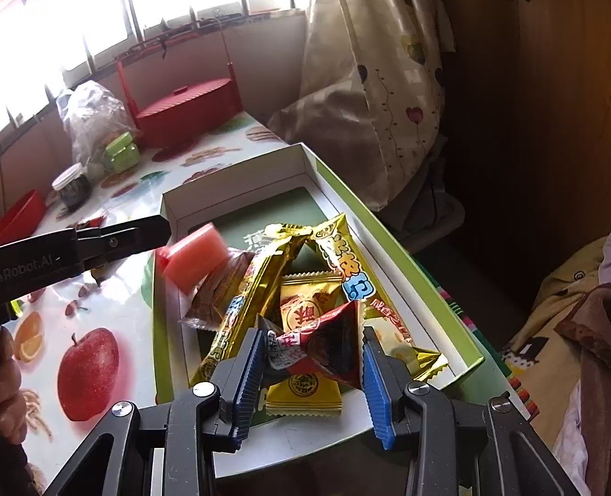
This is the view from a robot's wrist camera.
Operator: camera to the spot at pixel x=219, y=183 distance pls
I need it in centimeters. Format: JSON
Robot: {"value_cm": 26.1}
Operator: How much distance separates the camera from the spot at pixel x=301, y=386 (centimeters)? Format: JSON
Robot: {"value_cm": 12.7}
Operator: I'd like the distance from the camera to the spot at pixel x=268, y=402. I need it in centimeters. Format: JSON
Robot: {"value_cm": 12.4}
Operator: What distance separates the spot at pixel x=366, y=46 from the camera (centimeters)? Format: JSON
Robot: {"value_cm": 49.4}
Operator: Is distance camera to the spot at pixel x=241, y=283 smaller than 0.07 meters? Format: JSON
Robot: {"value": false}
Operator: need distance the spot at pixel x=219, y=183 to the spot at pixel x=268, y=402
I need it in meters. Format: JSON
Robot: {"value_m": 0.206}
